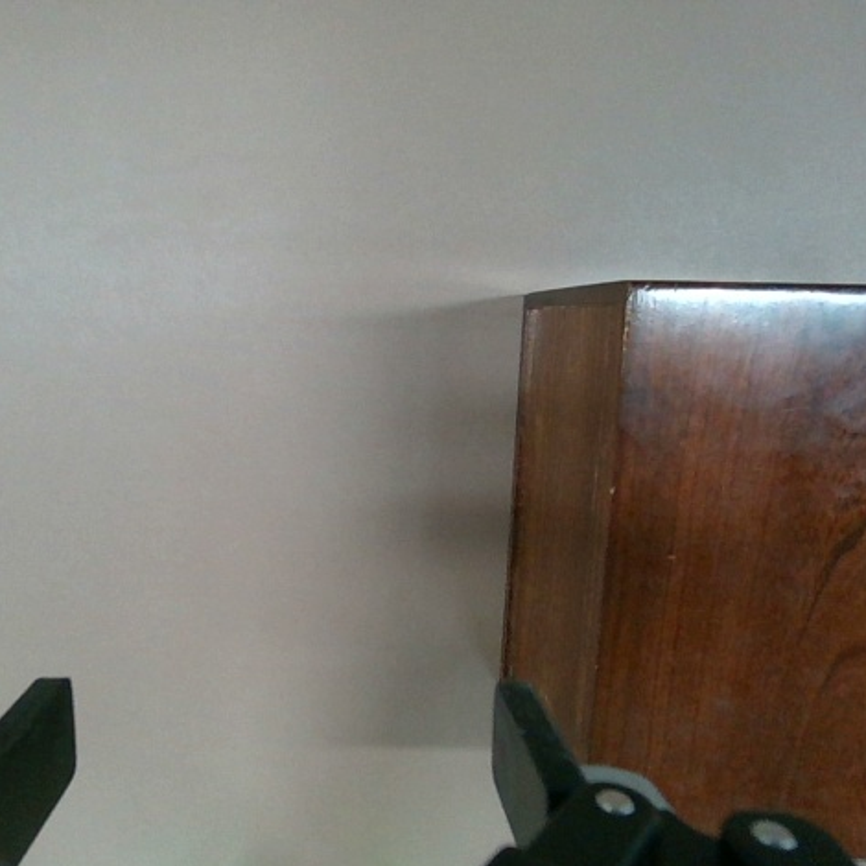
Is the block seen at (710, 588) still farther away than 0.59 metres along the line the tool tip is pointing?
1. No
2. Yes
1.
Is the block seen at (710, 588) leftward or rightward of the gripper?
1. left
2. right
2.
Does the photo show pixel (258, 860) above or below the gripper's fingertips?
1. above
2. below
2.
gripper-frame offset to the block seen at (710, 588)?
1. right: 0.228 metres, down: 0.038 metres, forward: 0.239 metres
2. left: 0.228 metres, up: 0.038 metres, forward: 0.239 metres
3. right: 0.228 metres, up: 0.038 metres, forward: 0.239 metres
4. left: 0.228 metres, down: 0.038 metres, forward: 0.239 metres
1.
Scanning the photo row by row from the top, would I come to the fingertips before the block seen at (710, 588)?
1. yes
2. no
2.
